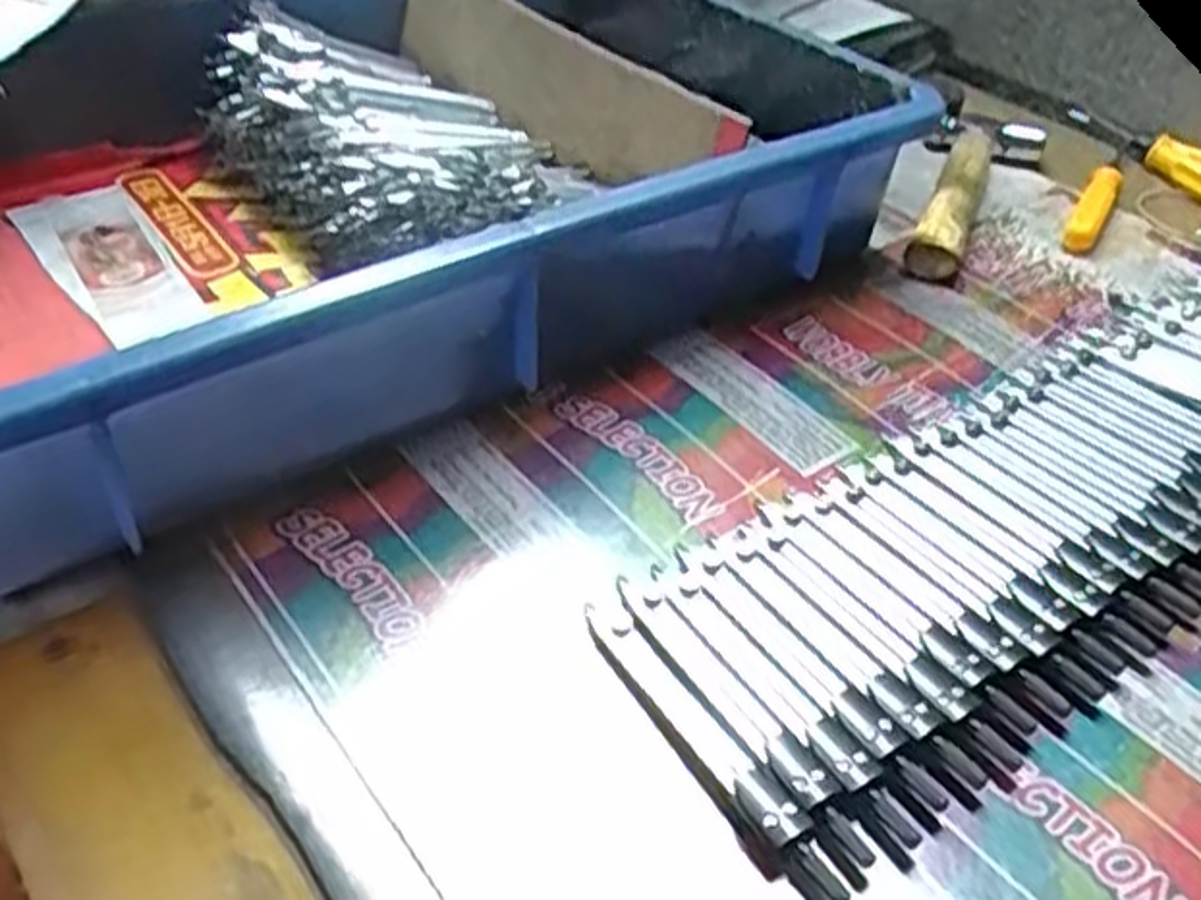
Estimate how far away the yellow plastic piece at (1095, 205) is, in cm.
55.8
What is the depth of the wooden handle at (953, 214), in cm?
55.1
